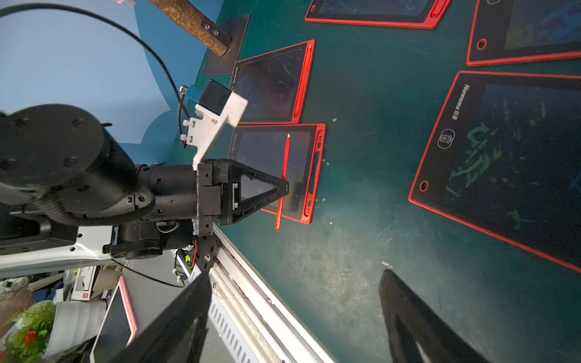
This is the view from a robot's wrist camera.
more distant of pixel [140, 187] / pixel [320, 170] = pixel [320, 170]
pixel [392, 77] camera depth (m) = 0.27
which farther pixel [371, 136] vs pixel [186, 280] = pixel [186, 280]
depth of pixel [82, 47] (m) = 0.46
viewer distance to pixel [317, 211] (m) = 0.30
